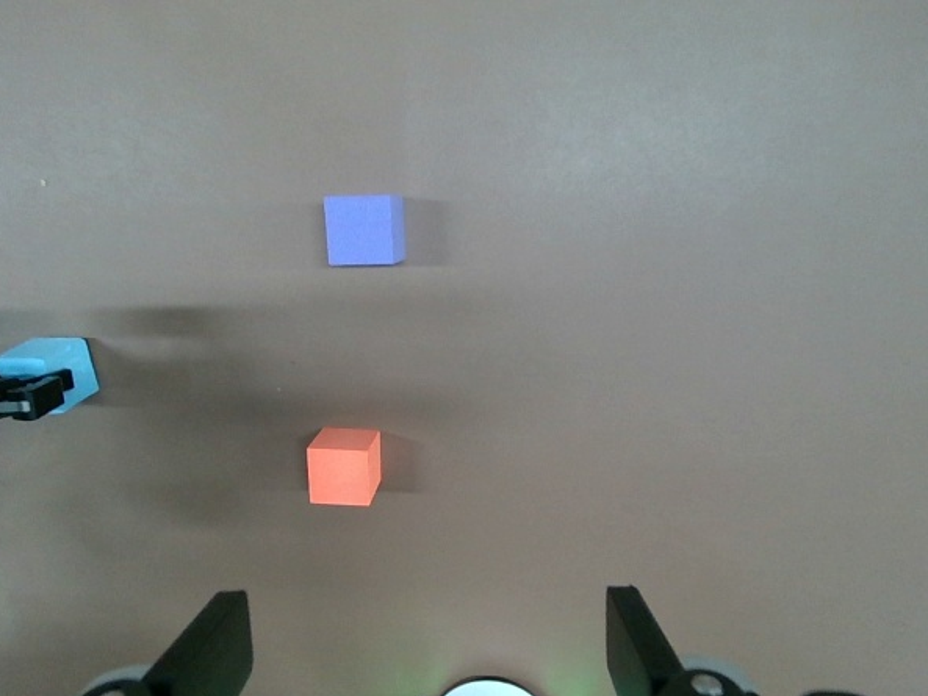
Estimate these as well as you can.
Q: Would a move to the left bring the gripper in line with the blue block at [365, 226]? Reply YES or NO.
A: YES.
Q: Tell me the sideways offset of the orange block at [345, 454] relative to the end effector.
A: 0.107 meters to the left.
Q: Along the gripper's forward direction, how far do the fingertips have left to the orange block at [345, 454]?
A: 0.430 meters.
